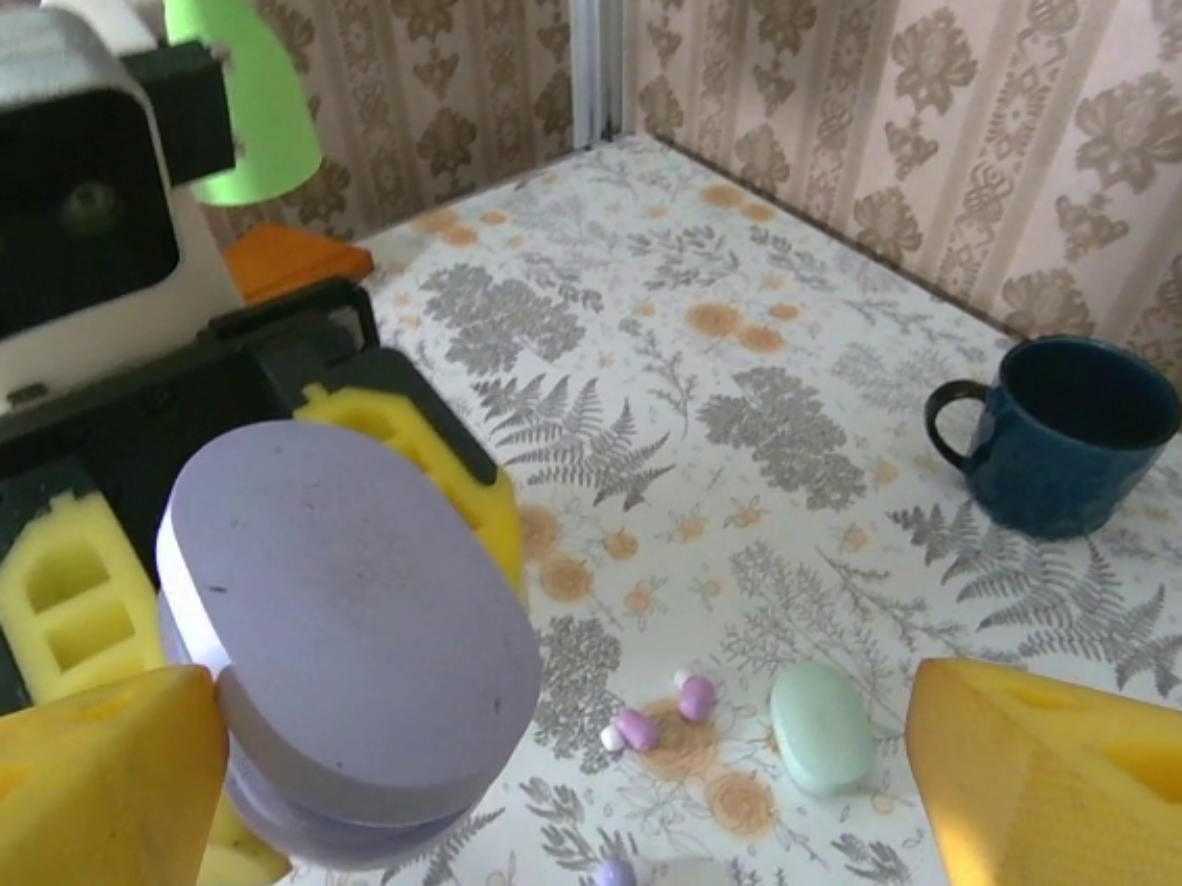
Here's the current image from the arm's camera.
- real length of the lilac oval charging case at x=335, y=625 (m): 0.059
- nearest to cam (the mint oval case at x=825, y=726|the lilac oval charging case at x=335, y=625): lilac oval charging case
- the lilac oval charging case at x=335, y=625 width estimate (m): 0.039
